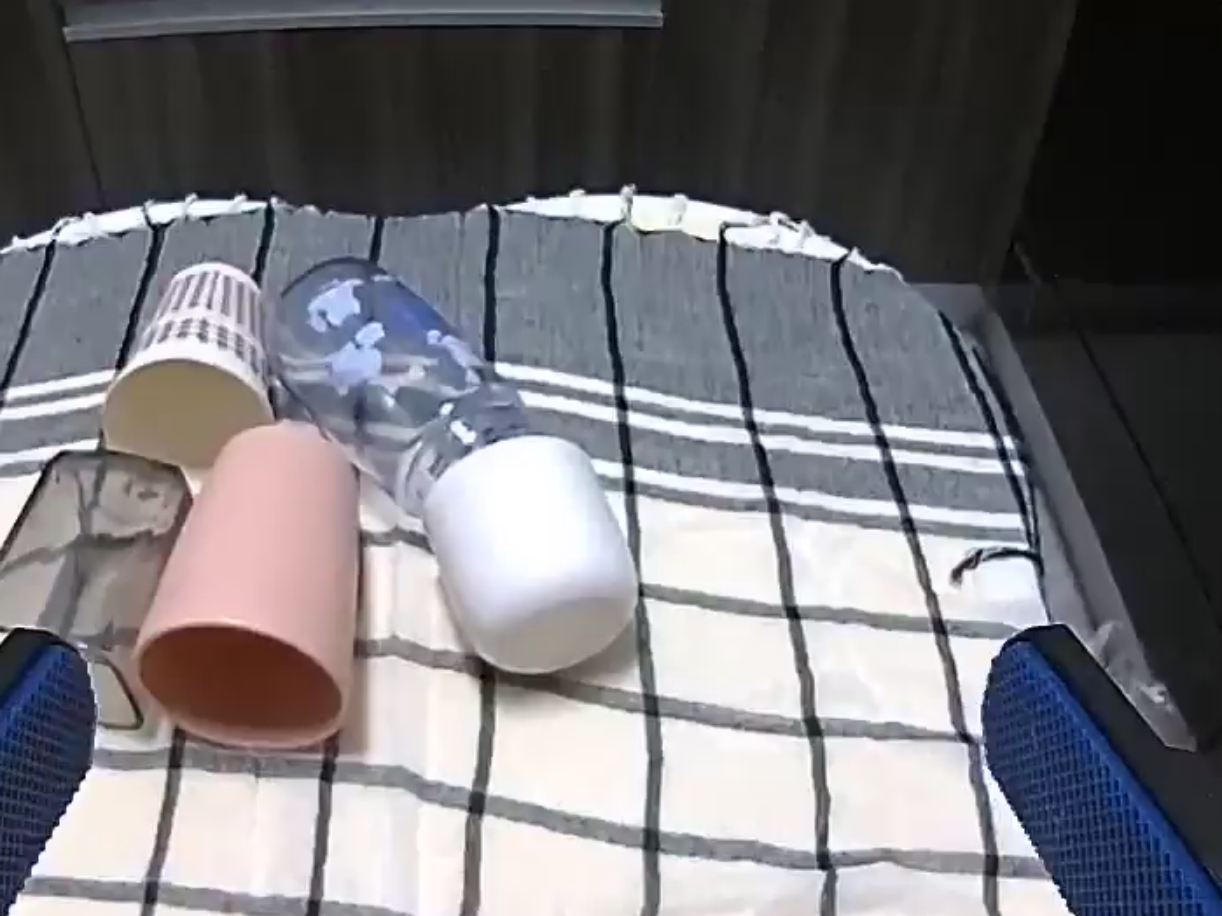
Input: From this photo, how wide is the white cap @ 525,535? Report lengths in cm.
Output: 6.5
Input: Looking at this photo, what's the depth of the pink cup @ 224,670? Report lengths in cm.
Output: 36.9
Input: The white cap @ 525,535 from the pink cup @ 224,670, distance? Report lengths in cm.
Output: 12.2
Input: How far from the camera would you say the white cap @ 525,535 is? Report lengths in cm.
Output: 36.3
